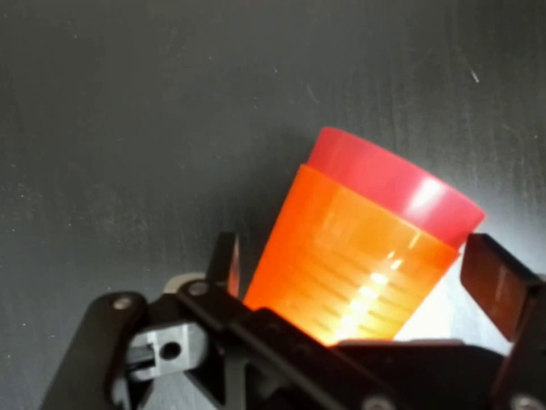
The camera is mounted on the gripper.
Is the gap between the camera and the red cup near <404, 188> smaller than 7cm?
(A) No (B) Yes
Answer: A
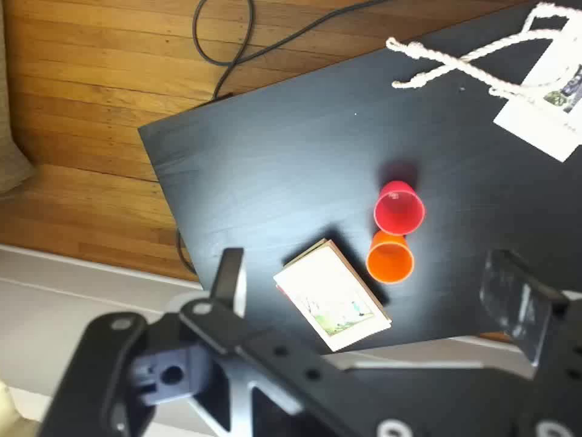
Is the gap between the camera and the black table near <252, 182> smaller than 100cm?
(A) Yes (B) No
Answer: A
